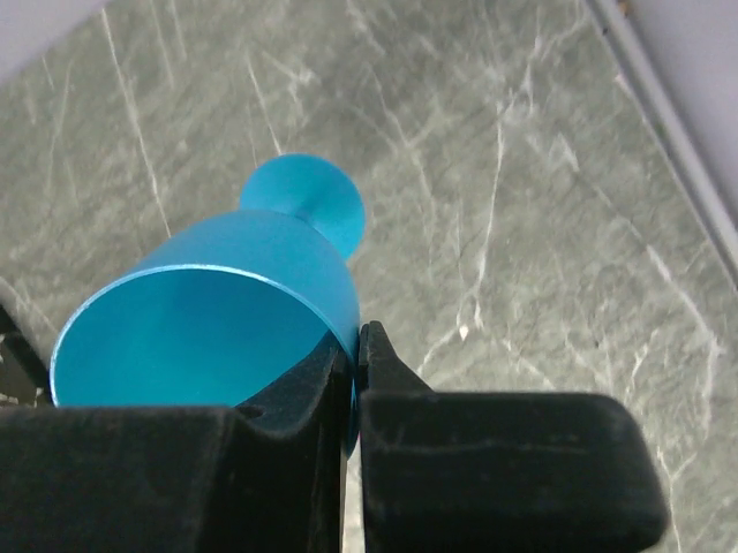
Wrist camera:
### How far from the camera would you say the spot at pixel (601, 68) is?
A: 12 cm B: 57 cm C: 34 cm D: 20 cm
C

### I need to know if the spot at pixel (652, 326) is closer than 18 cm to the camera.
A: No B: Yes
A

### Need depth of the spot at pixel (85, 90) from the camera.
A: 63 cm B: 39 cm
B

